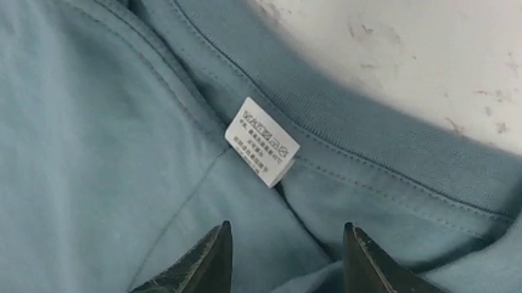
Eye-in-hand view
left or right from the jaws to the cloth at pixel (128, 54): left
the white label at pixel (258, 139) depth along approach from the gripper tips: 3 cm
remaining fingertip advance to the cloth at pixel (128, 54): 6 cm
